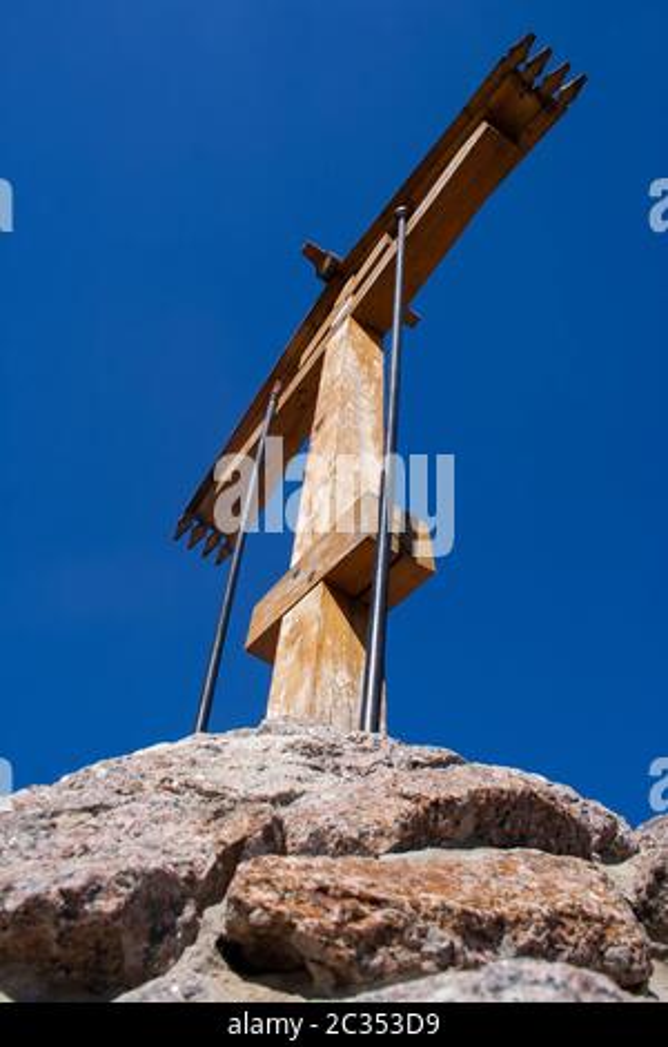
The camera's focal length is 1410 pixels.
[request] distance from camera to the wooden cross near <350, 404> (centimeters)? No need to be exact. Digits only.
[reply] 465
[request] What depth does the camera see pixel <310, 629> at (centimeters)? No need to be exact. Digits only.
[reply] 392
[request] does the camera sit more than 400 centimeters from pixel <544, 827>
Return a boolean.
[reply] False
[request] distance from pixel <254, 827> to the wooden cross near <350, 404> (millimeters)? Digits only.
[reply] 2199
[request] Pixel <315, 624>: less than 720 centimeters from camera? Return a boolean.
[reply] True
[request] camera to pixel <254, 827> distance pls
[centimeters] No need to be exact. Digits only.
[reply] 269
